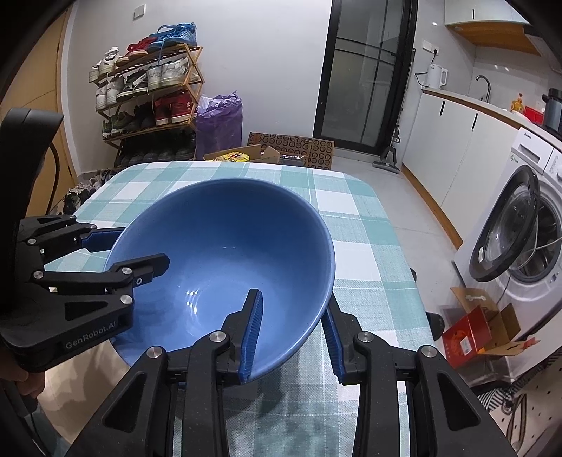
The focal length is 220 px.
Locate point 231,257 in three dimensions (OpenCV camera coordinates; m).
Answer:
(-0.057, 0.013, 0.202)

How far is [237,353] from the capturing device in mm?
71

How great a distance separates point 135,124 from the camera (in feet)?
2.638

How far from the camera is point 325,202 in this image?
39.6 cm

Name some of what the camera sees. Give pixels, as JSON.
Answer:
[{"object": "shoe rack", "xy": [151, 95]}]

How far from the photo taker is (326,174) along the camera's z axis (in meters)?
0.485

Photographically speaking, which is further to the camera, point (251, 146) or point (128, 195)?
point (251, 146)

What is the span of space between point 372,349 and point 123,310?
0.367ft

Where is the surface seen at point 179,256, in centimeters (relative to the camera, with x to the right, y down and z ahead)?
(-10.5, 1.2, 18.4)

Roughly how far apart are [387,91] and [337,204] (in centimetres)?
173.1

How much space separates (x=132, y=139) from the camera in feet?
3.223

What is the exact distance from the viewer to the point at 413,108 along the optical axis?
4.581 ft

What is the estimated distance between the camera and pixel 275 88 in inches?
37.08

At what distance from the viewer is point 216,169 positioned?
0.460 meters

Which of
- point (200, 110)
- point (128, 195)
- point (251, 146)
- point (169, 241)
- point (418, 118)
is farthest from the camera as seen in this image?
point (418, 118)

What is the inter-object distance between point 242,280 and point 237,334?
0.116m

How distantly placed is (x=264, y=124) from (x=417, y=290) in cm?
115.8

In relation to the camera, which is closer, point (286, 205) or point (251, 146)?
point (286, 205)
